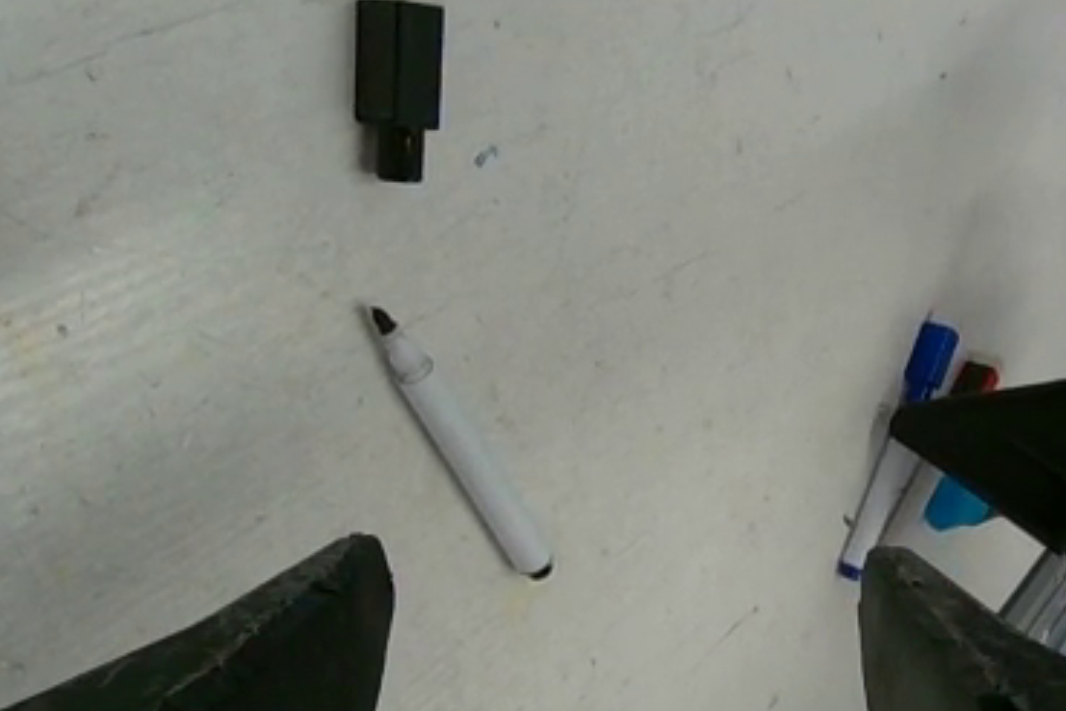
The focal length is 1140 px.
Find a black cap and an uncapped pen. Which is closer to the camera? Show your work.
Black cap: pixel (397, 91), depth ≈ 21.0 cm
Uncapped pen: pixel (455, 446), depth ≈ 25.3 cm
Comparison: 21.0 < 25.3
Closer to the camera: black cap
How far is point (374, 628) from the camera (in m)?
0.148
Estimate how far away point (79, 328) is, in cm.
18.6
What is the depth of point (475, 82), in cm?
24.0
